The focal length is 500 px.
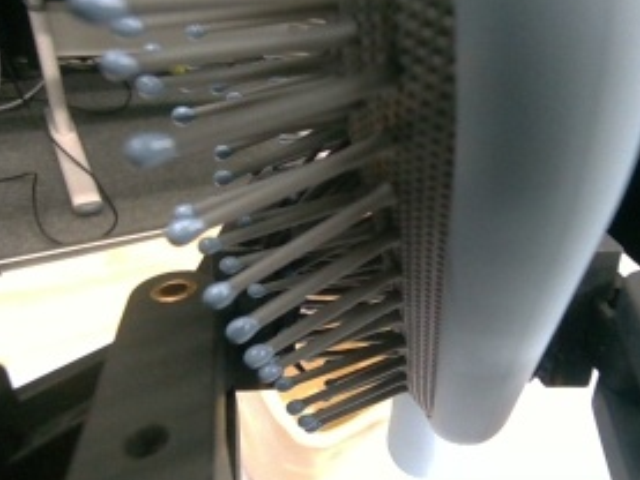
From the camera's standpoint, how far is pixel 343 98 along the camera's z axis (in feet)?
0.197

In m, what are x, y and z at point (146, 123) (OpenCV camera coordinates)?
(-0.557, -0.380, 1.692)

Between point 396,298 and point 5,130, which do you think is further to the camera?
point 5,130

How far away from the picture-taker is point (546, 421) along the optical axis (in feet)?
1.176

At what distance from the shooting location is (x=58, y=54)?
1.422 meters

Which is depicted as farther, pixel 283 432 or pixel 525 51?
pixel 283 432

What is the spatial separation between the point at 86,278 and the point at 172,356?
38.1 cm

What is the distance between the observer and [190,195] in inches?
57.99

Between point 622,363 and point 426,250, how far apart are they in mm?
40

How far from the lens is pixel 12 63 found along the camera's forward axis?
1.491m

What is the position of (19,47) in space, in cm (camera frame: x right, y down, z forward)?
(-79.6, -51.6, 141.8)

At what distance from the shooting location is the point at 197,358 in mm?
69

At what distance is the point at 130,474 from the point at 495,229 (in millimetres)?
46

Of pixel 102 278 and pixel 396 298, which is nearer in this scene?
pixel 396 298

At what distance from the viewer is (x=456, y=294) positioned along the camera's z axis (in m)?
0.065

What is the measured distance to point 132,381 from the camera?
66mm

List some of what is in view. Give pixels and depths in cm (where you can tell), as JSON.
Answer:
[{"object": "bendy bristles", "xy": [262, 266]}, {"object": "pale blue plastic hairbrush", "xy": [553, 195], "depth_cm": 4.9}]

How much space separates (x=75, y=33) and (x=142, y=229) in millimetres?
565
